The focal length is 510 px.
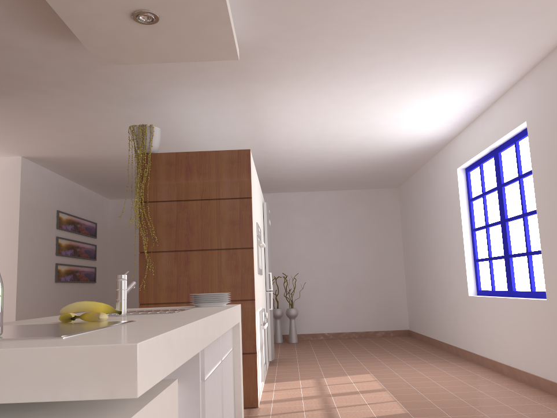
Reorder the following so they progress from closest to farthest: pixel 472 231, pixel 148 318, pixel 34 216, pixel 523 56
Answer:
pixel 148 318 → pixel 523 56 → pixel 472 231 → pixel 34 216

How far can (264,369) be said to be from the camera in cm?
442

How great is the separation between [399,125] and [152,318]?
161 inches

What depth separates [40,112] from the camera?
4551 mm

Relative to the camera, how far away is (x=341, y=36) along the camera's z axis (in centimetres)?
336

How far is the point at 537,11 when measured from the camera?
3126mm

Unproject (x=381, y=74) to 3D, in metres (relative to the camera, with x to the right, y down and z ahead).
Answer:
(0.80, -1.05, 3.99)

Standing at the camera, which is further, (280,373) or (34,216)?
(34,216)

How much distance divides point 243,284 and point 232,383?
3.99 feet

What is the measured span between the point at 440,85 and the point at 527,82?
0.67 m

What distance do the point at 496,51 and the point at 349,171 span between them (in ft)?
12.4

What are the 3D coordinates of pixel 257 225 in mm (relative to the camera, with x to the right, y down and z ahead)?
(-185, 147, 4568)

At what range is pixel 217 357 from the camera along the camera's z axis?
229 centimetres

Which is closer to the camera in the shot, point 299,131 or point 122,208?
point 299,131

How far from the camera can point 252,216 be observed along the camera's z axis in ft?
13.3

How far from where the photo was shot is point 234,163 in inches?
162

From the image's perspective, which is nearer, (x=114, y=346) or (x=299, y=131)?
(x=114, y=346)

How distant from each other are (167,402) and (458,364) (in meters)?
4.81

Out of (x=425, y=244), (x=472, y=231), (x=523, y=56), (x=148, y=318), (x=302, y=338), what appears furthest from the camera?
(x=302, y=338)

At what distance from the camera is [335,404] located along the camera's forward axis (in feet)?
12.6

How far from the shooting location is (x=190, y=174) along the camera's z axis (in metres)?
4.11

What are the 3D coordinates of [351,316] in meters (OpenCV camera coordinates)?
(1.23, 1.80, 8.54)

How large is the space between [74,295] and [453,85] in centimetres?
574
